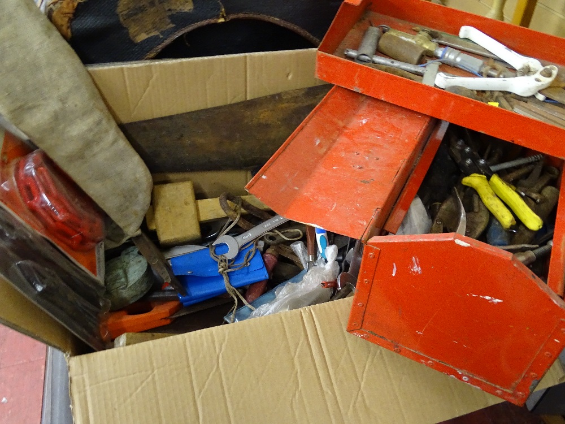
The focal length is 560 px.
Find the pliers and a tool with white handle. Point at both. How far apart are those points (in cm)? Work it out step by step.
Pliers: pixel (492, 189), depth ≈ 72.7 cm
Tool with white handle: pixel (504, 83), depth ≈ 70.7 cm
Offset in the image plane ≈ 13.3 cm
Depth offset = 72.7 - 70.7 = 2.0 cm
Straight-line distance = √(offset in the image plane² + depth offset²) = √(13.3² + 2.0²) = 13.4 cm
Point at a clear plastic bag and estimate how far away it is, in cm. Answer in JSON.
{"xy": [303, 288], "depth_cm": 81.7}
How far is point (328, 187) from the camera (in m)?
0.674
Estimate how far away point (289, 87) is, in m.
0.885
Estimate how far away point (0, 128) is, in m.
0.725
